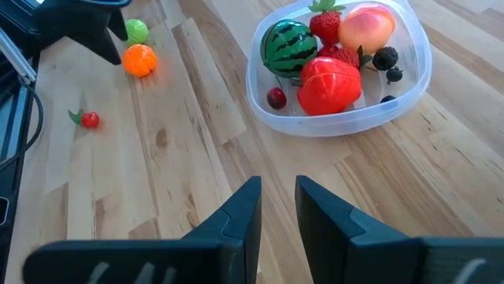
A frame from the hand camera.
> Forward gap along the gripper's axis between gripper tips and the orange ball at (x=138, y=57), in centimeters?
34.0
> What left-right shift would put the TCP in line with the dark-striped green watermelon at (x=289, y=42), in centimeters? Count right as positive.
2.5
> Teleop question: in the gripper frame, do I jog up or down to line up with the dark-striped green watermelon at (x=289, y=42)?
up
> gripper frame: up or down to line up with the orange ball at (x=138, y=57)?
up
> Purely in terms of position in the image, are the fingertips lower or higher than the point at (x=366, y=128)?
lower
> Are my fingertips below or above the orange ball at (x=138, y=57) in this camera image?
below
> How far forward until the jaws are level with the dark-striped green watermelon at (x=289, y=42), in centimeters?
20.2
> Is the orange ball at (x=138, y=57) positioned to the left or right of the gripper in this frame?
left
